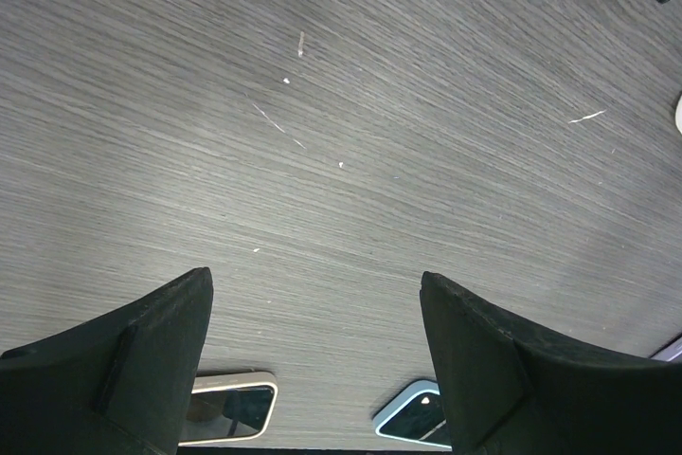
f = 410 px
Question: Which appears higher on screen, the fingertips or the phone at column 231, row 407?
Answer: The fingertips are higher in the image.

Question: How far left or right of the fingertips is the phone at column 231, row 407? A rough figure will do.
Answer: The left-right offset of the phone at column 231, row 407 with respect to the end effector is 7 centimeters left.

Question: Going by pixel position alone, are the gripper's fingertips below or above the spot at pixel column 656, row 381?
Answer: The gripper's fingertips appear above the spot at pixel column 656, row 381 in the picture.

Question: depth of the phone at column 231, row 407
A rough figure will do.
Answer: The estimated depth of the phone at column 231, row 407 from the camera is 31 centimeters.

